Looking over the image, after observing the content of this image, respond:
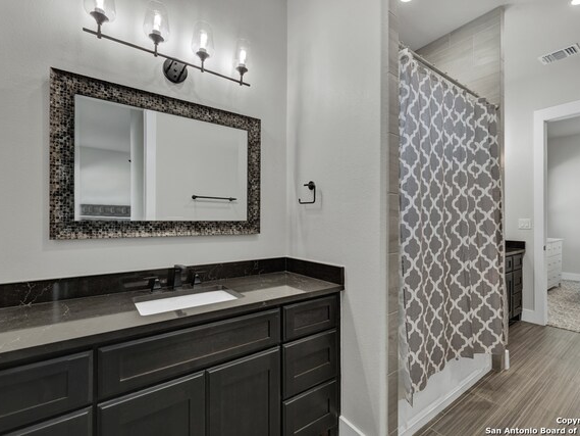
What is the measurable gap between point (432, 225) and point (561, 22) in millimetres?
2604

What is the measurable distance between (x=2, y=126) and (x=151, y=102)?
2.07 ft

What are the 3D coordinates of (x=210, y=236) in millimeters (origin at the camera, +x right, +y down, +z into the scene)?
(-498, 116, 1852)

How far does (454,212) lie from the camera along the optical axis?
75.1 inches

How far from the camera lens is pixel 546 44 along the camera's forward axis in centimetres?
293

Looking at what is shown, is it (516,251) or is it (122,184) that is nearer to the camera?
(122,184)

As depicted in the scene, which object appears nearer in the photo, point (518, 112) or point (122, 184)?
point (122, 184)

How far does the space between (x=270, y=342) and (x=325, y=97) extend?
144cm

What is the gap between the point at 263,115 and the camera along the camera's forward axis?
2.04 metres

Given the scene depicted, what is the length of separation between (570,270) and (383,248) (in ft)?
22.0

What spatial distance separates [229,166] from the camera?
75.2 inches

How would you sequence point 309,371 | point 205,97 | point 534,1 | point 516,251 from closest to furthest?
point 309,371, point 205,97, point 534,1, point 516,251

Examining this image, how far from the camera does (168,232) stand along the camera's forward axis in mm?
1690

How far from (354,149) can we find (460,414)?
5.95 ft

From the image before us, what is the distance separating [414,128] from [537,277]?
2990 millimetres

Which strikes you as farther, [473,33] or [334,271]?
[473,33]

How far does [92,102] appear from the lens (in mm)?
1474

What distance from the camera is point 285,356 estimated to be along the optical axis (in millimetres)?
1442

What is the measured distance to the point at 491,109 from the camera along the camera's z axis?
7.45ft

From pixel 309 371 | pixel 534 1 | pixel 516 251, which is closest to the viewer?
pixel 309 371

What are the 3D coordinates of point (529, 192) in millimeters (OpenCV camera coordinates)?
(2833, -300, 3380)

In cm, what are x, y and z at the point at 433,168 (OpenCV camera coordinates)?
(87, -30, 175)

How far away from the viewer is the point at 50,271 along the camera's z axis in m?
1.39
